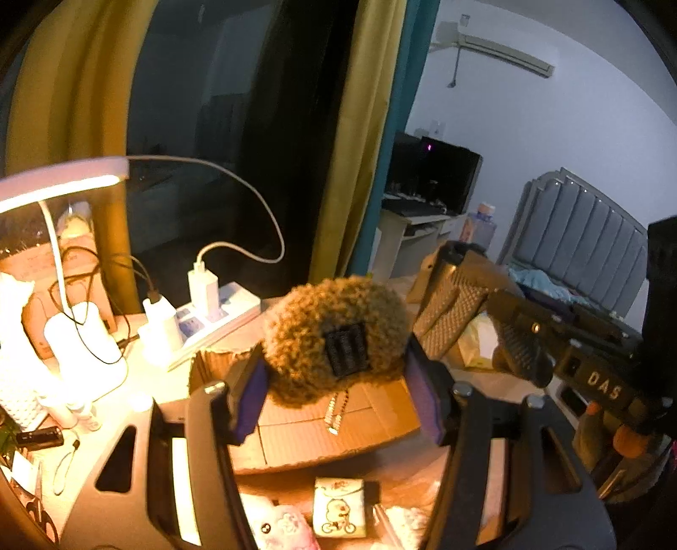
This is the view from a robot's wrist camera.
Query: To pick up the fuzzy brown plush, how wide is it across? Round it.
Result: 6 cm.
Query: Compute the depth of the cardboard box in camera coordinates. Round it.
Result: 26 cm.
